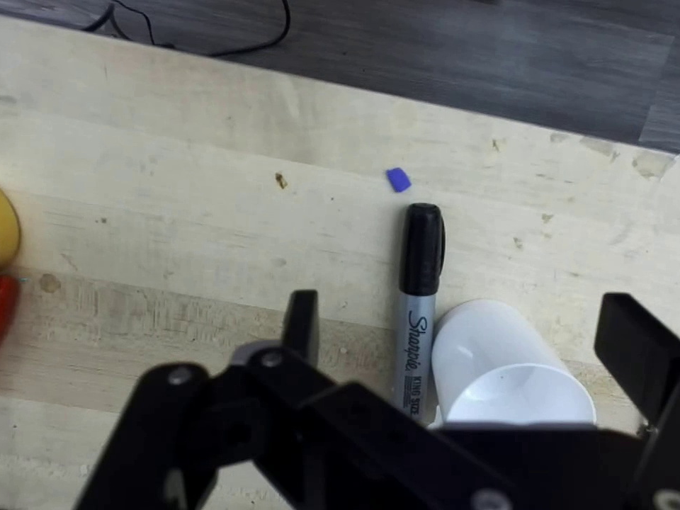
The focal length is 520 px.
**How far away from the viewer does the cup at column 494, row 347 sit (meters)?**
0.253 m.

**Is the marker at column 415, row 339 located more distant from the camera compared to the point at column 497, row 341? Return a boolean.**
True

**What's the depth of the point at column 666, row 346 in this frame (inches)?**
4.8 in.

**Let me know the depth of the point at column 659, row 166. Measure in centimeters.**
28.5 cm.

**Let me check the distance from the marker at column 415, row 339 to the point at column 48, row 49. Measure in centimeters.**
24.8 cm.

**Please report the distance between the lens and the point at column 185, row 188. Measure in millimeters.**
296 mm.

